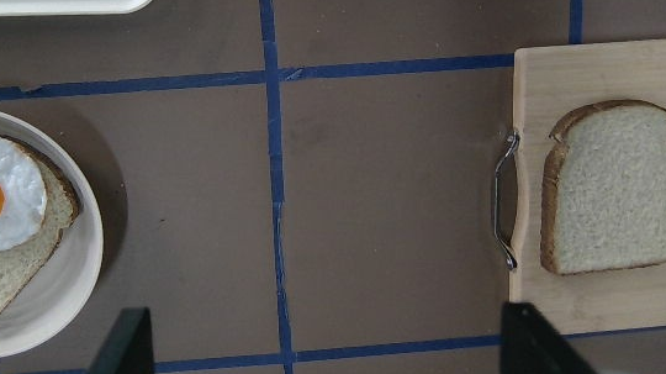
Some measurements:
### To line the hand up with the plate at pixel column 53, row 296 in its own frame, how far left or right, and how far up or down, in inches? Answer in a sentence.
It's 8 in left and 5 in down in the gripper's frame.

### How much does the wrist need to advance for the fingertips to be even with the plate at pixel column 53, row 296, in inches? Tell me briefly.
About 11 in, forward only.

